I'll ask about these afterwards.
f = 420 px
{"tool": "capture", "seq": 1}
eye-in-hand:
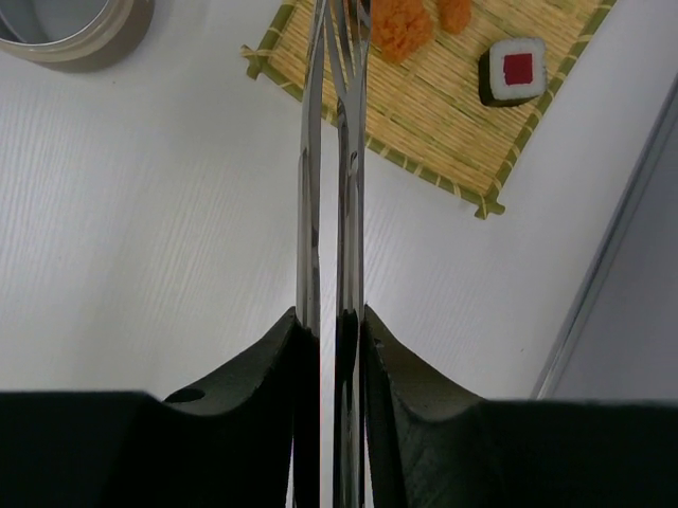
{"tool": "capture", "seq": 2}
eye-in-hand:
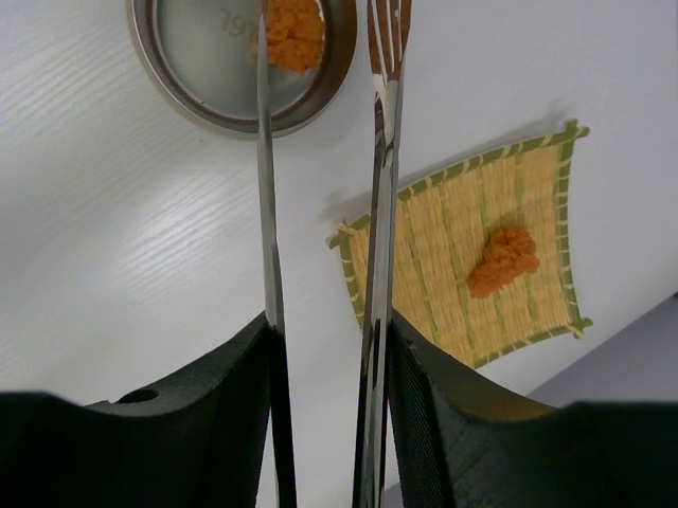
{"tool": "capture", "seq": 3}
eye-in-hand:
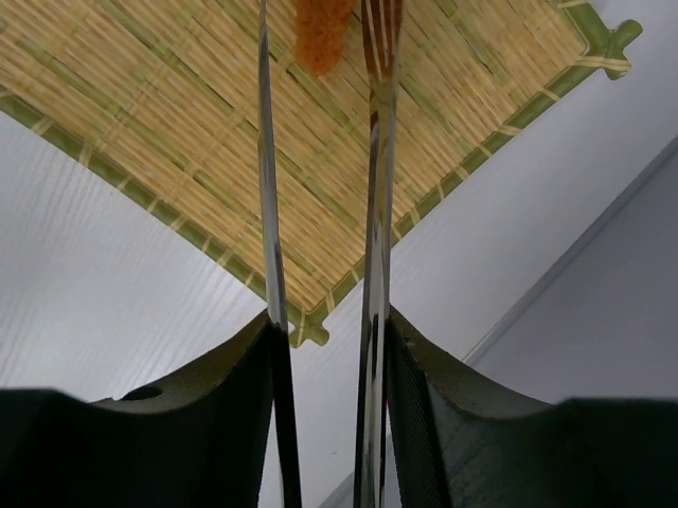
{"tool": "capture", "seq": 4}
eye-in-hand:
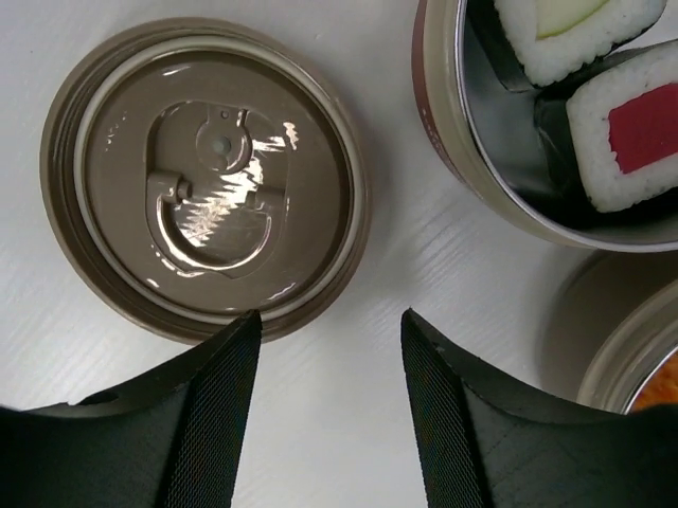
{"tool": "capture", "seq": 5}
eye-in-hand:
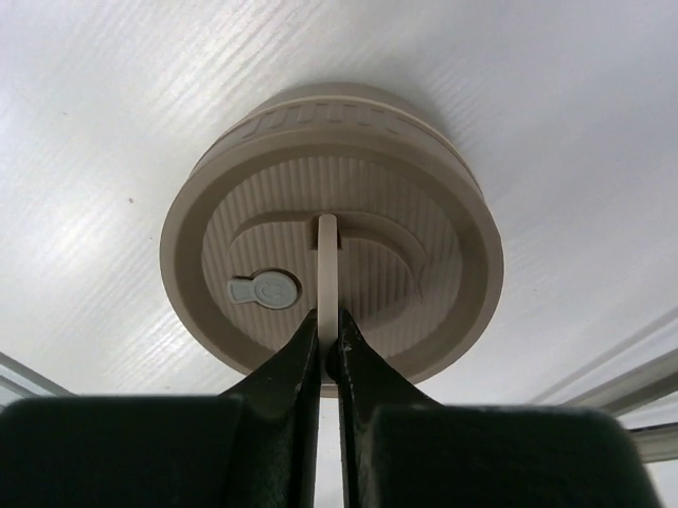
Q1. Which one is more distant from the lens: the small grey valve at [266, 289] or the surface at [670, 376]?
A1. It's the surface at [670, 376].

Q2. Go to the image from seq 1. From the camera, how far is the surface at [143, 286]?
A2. Close to 0.33 metres.

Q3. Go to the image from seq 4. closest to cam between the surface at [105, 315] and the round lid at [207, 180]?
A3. The round lid at [207, 180] is in front.

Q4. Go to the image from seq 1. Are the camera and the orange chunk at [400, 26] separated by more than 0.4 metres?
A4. No

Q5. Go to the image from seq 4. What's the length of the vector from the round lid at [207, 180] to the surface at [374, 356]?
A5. The distance is about 0.10 metres.

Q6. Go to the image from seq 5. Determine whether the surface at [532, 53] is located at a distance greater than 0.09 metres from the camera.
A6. Yes

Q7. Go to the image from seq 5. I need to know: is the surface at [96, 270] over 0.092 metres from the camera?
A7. Yes

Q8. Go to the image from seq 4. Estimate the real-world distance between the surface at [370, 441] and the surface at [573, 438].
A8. Around 0.17 metres.

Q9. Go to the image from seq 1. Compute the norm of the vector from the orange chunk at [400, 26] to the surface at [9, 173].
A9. The distance is about 0.30 metres.

